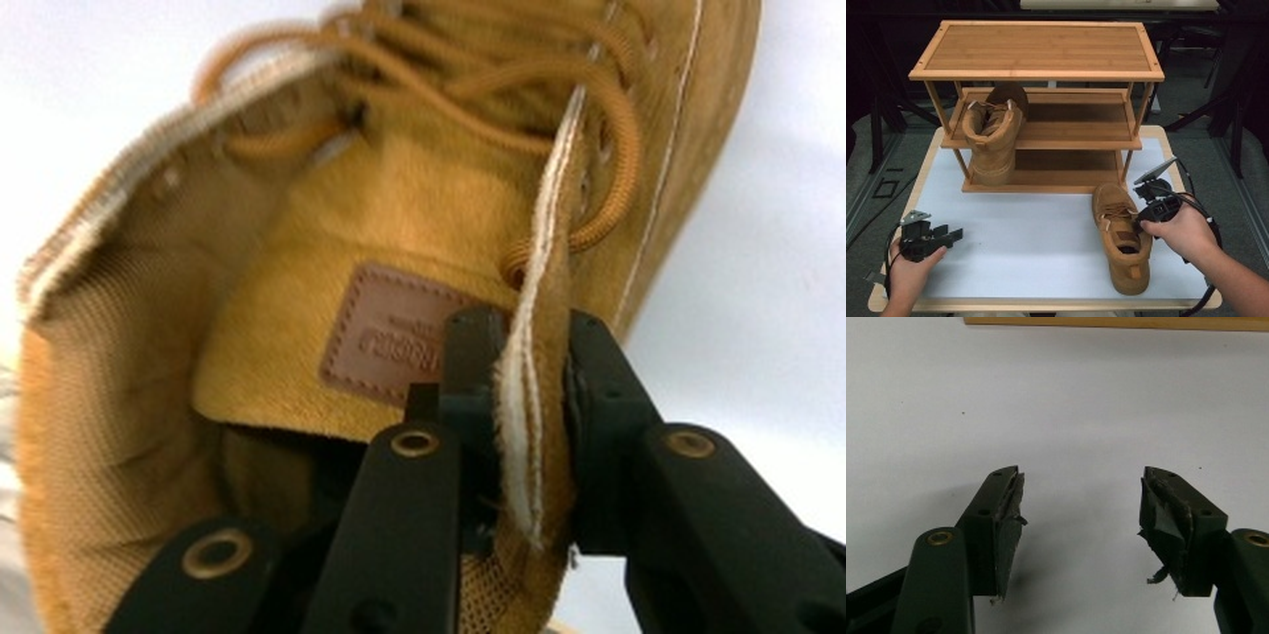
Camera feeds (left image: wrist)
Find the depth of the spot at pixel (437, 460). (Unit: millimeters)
70 mm

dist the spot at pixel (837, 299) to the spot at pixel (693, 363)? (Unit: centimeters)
5.6 cm

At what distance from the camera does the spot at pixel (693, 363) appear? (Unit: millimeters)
213 mm

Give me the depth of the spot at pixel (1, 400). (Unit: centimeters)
28.2 cm

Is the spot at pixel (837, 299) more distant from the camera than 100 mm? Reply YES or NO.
YES

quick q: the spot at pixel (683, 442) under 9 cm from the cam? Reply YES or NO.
YES

